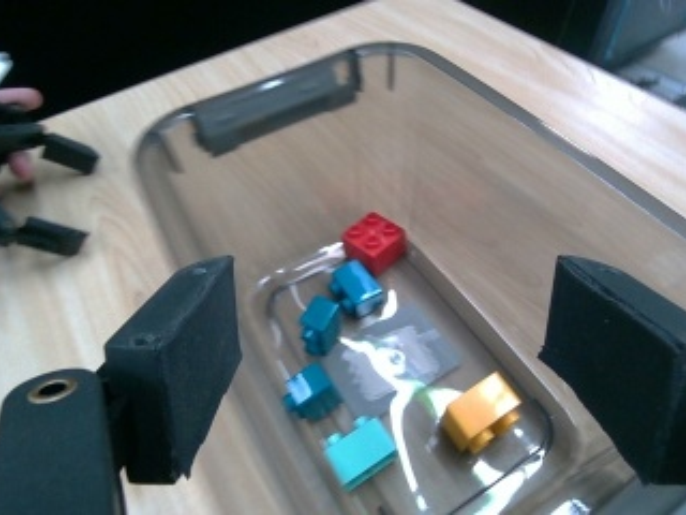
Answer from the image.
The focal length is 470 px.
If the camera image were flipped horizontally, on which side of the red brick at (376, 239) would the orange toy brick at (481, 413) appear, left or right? Left.
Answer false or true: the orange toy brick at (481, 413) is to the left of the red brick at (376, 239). False.
